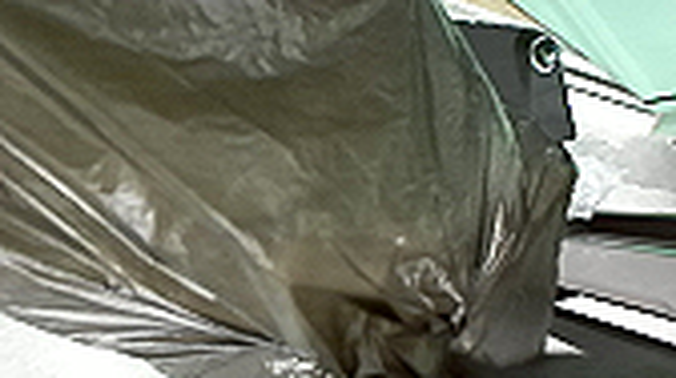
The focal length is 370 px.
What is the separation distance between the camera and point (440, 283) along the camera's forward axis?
13.8 cm

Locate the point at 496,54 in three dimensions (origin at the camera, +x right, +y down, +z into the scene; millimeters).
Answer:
(251, -214, 576)

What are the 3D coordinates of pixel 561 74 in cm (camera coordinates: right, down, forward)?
(37.9, -19.5, 61.8)

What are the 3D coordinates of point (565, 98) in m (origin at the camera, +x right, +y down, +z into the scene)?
(0.384, -0.154, 0.616)

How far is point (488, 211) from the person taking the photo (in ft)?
0.486

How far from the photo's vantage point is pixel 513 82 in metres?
0.583

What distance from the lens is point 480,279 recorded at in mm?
145

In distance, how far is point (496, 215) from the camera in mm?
149

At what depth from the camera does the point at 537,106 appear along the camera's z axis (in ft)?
1.962

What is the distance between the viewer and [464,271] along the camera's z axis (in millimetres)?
142

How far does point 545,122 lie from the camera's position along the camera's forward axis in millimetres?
599

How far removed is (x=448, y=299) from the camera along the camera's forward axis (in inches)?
5.47
